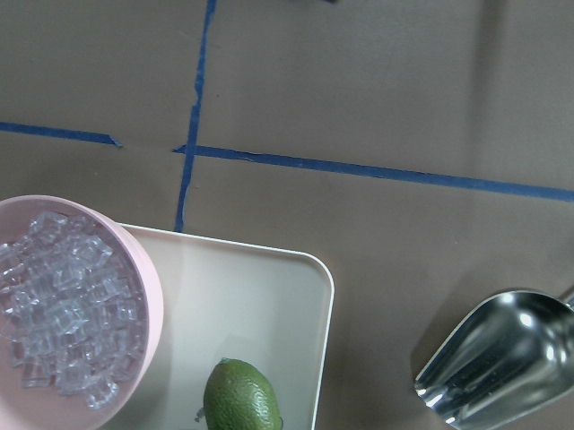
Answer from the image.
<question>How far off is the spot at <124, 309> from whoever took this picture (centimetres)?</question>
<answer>About 37.1 cm from the camera.</answer>
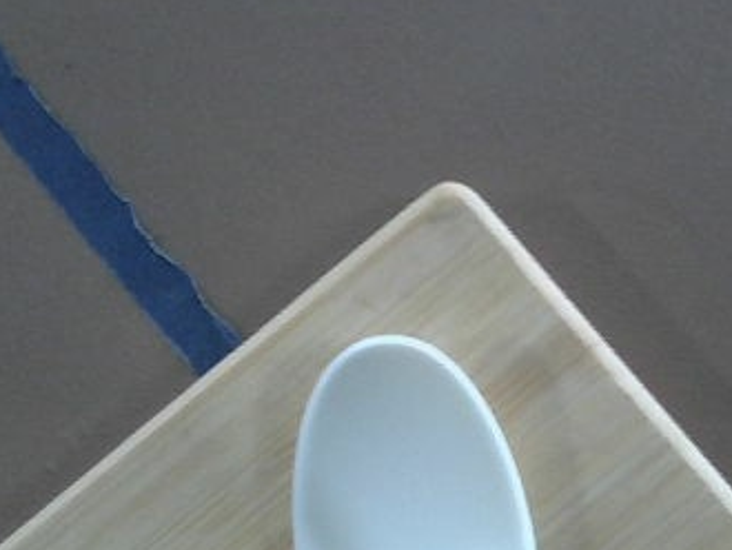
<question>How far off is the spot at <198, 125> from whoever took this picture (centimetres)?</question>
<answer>About 18.0 cm from the camera.</answer>
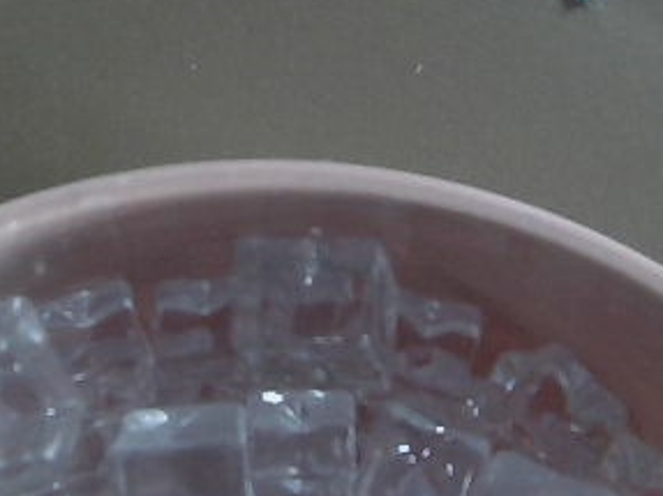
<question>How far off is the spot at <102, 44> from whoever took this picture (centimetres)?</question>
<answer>About 23.2 cm from the camera.</answer>
